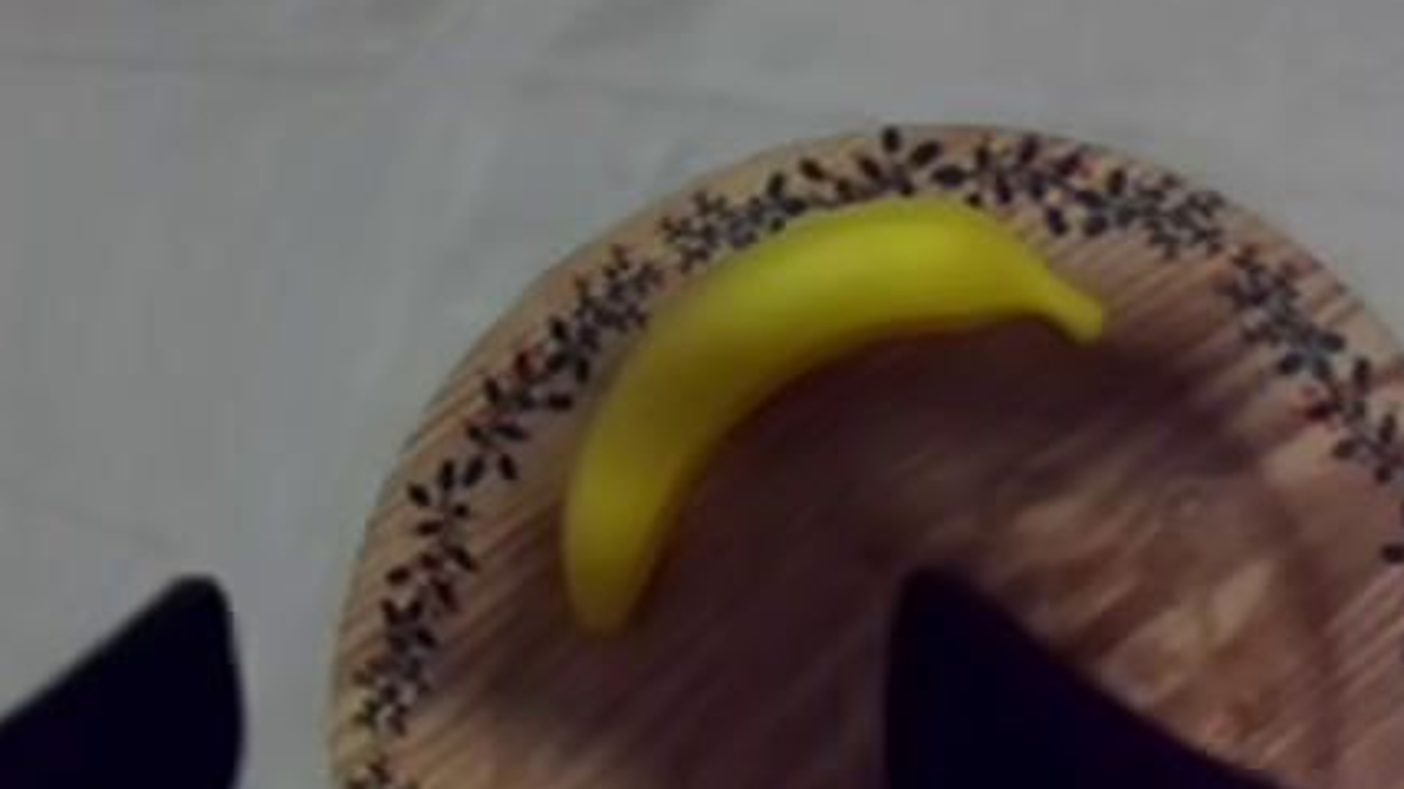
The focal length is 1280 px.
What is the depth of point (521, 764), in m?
0.322
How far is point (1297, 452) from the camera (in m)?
0.279
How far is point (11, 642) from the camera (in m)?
0.388
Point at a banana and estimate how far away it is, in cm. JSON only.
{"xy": [886, 267], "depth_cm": 29.5}
